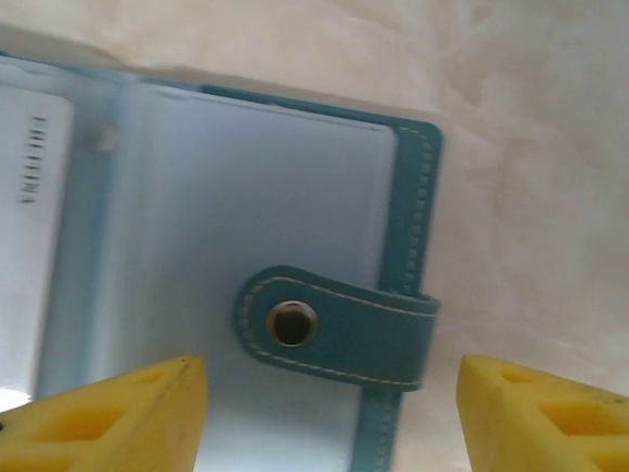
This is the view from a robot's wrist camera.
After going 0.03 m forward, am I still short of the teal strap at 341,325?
Nope.
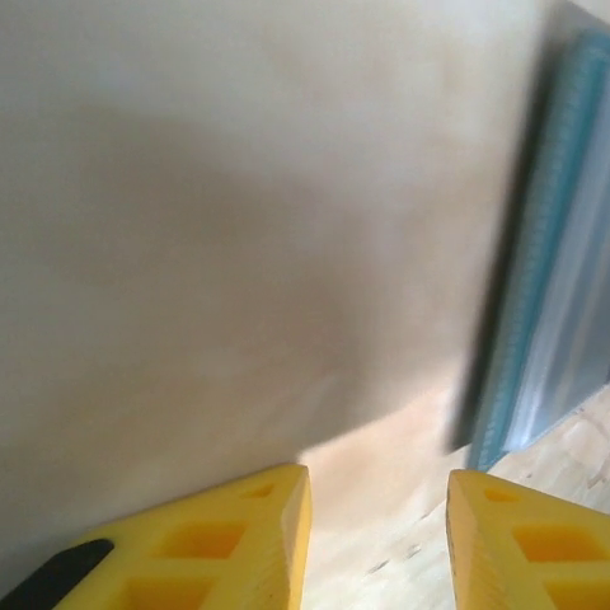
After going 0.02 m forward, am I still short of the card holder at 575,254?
Yep.
